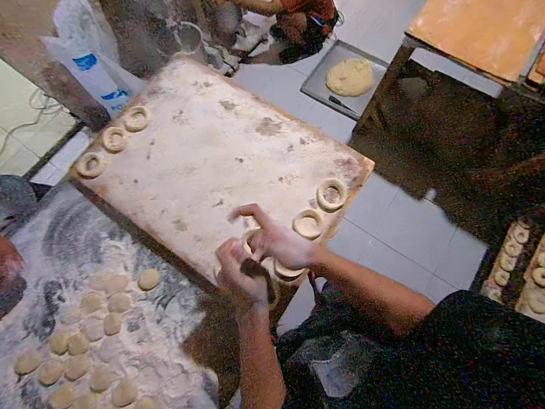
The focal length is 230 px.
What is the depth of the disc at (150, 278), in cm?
51.7
